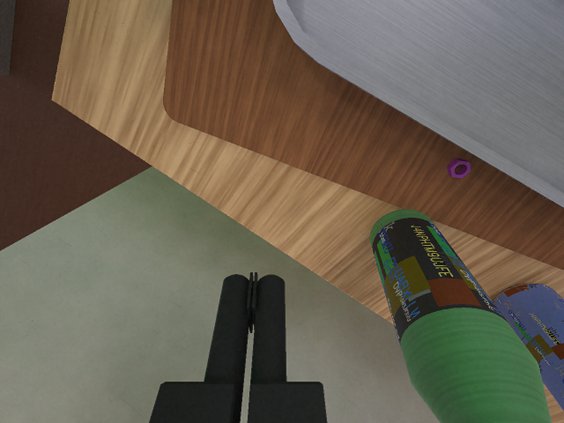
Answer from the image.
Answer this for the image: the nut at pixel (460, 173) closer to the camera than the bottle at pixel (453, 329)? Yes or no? No.
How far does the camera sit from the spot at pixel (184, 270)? About 42.2 cm from the camera.
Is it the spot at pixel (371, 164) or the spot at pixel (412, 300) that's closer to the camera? Closer: the spot at pixel (412, 300)
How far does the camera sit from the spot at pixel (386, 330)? The spot at pixel (386, 330) sits about 64.9 cm away.
